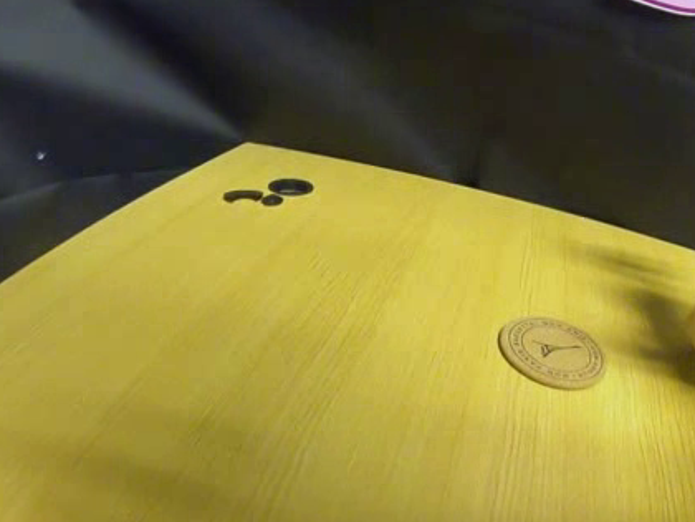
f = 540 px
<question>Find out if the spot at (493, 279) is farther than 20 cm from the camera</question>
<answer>yes</answer>
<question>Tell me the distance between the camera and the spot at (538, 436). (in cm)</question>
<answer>~29.2 cm</answer>
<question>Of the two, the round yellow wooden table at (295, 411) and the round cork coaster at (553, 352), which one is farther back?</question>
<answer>the round cork coaster</answer>
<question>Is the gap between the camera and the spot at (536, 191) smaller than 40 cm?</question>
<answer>no</answer>
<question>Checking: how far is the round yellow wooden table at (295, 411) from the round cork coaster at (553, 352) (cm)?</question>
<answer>~20.3 cm</answer>
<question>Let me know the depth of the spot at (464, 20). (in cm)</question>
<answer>~53.4 cm</answer>
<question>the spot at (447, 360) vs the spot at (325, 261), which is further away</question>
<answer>the spot at (325, 261)</answer>
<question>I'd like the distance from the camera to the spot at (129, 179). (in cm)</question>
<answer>~69.1 cm</answer>
